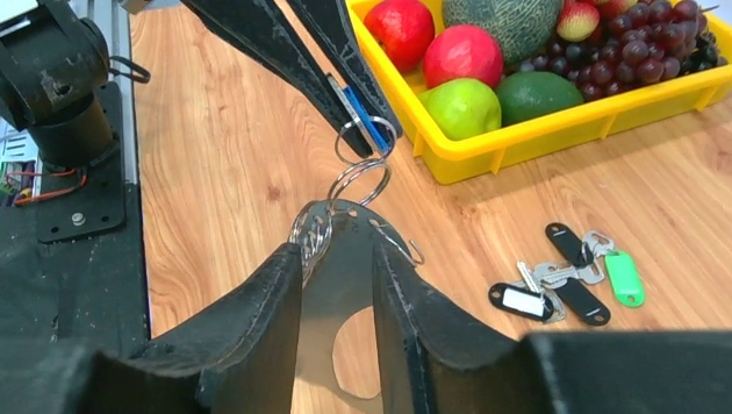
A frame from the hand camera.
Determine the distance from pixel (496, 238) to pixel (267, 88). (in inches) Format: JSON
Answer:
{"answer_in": 11.3}
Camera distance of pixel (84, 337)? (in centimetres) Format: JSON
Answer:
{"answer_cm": 35.3}
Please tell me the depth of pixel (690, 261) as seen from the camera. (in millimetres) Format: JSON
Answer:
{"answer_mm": 424}
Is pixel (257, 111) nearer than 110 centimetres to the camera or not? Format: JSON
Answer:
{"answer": true}
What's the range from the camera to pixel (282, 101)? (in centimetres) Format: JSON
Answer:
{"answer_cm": 52.4}
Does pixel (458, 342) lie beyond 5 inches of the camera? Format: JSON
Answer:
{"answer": false}
